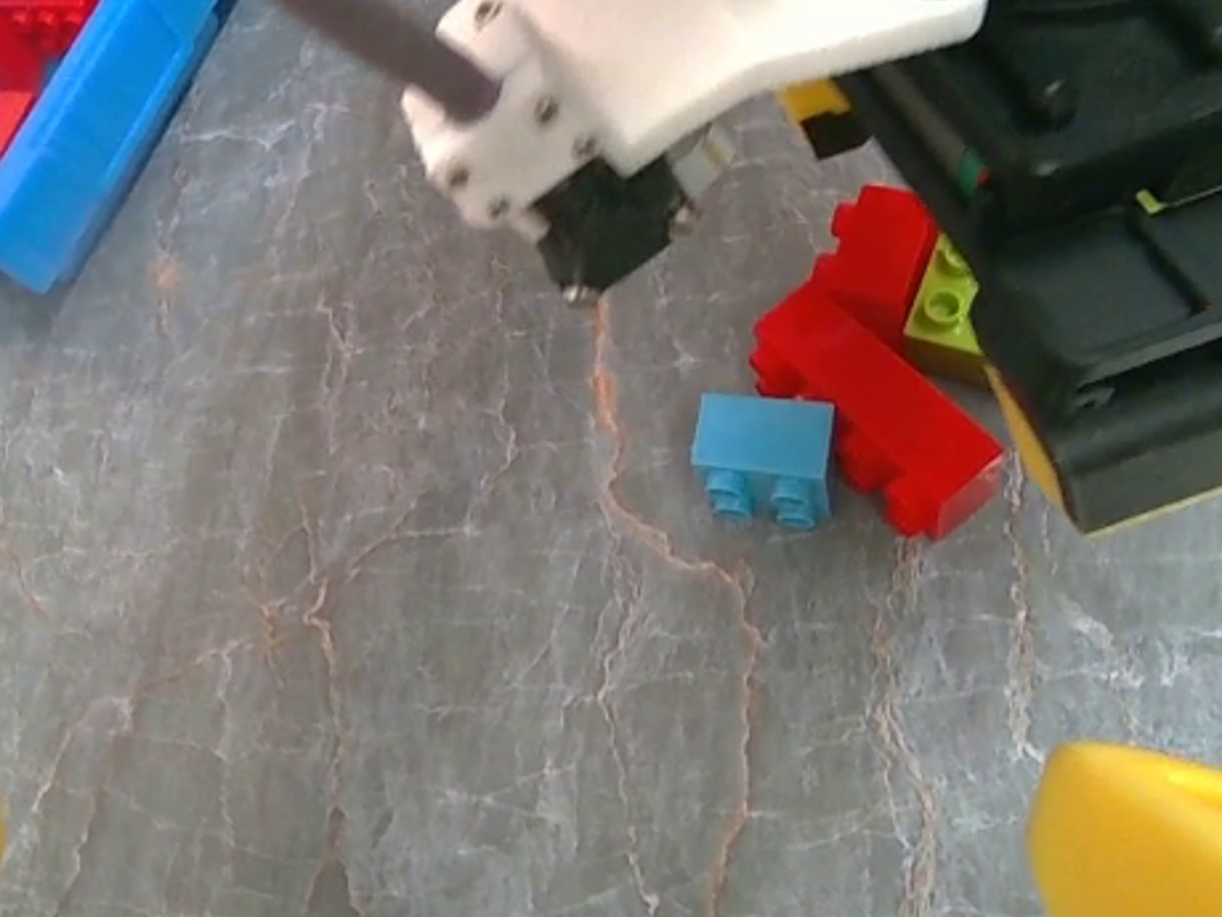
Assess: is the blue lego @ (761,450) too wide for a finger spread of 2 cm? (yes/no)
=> Yes
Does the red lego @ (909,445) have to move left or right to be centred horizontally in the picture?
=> Left
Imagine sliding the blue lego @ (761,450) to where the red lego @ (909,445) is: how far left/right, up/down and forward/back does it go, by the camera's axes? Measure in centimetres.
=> 3.2 cm right, 0.2 cm up, 1.1 cm back
